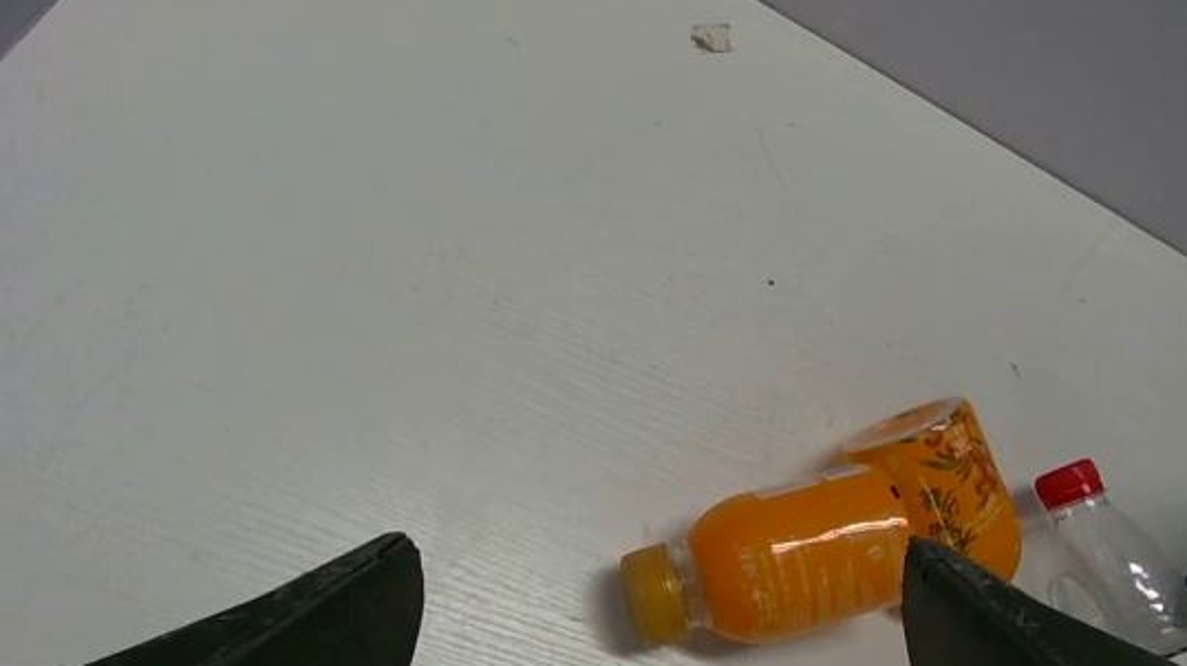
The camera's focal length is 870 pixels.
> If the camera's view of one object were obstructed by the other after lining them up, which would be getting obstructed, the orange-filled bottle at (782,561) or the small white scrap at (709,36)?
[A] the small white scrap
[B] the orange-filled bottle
A
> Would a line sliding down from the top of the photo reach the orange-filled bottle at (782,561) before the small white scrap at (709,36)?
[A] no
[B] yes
A
